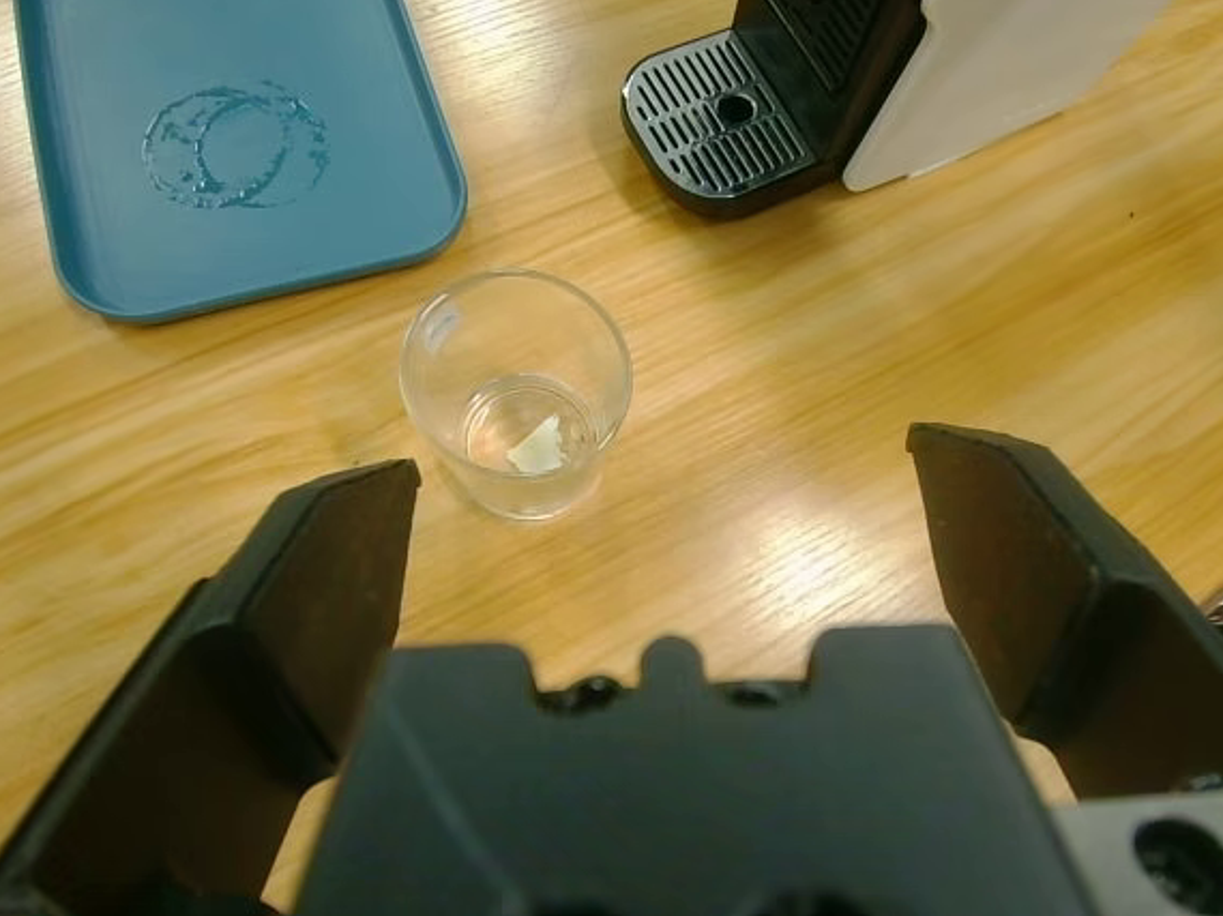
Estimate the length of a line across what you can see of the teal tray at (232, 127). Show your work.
Actual size ≈ 17.2 cm
Edge pixels: (35, 145), (427, 80)
Apparent size = √((427 - 35)² + (145 - 80)²) = 397 px
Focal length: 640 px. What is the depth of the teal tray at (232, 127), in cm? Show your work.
Distance = focal length · actual size / apparent size = 640 · 17.2 / 397 = 27.7 cm
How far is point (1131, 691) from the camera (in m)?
0.07
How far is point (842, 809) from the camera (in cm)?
4.4
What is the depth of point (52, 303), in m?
0.26
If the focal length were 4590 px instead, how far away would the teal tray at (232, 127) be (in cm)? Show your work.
Distance = focal length · actual size / apparent size = 4590 · 17.2 / 397 = 198.9 cm
